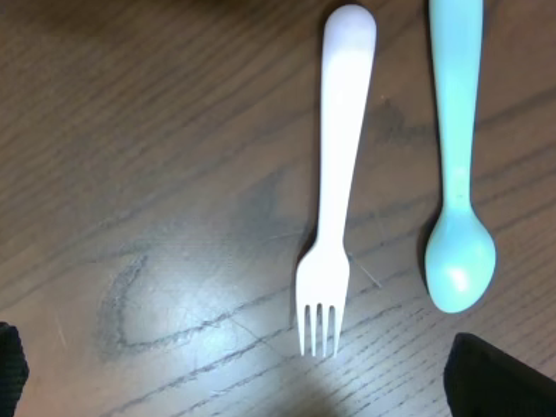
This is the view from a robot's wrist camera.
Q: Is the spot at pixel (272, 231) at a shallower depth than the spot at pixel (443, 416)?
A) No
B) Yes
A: B)
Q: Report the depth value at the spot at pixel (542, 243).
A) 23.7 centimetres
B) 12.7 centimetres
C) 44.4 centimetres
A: A)
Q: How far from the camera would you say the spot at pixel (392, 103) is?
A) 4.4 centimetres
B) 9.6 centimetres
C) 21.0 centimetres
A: C)
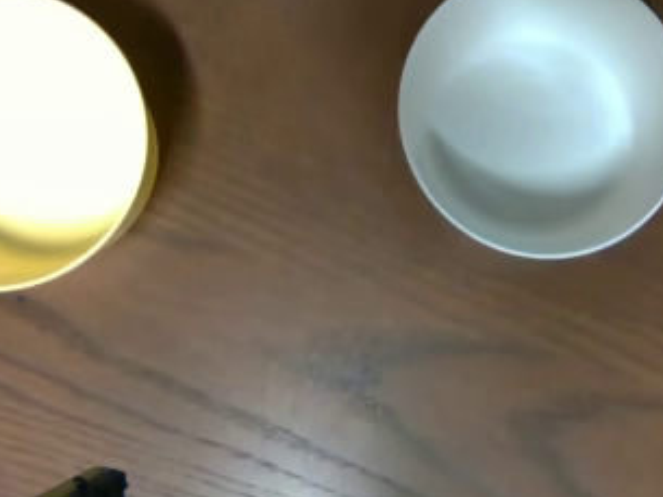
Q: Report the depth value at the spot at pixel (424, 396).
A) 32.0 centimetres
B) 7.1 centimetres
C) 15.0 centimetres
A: A)
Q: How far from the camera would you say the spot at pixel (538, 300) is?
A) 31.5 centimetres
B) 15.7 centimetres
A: A)
